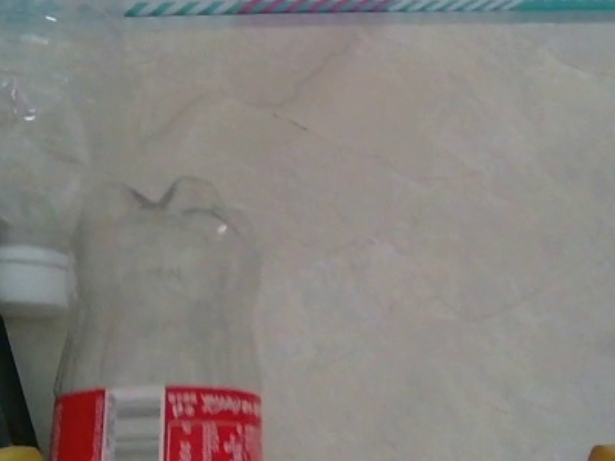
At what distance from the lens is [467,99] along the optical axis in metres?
0.31

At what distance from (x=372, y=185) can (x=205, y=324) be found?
0.12m

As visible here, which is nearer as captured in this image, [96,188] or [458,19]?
[96,188]

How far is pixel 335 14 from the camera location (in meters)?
0.33

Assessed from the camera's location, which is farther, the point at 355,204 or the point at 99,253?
the point at 355,204

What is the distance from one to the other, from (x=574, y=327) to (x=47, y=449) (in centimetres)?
21.9

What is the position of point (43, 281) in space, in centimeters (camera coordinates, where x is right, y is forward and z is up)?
(-8.4, 19.3, -1.6)

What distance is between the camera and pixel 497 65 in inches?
12.74

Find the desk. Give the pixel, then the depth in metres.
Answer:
[518,265], 0.274 metres

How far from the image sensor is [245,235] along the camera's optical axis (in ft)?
0.81

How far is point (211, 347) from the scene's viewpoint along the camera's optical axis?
0.17 metres

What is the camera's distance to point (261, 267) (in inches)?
9.60

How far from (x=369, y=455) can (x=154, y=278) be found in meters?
0.11

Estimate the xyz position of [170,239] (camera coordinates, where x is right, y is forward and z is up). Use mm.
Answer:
(-43, 191, -3)

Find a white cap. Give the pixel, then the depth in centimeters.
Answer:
(25, 281), 18.9 centimeters

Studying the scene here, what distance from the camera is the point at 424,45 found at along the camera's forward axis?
1.039 feet

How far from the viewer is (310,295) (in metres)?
0.24

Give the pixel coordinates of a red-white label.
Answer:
(157, 404)

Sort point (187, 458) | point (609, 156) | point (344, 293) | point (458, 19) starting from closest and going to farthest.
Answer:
point (187, 458)
point (344, 293)
point (609, 156)
point (458, 19)
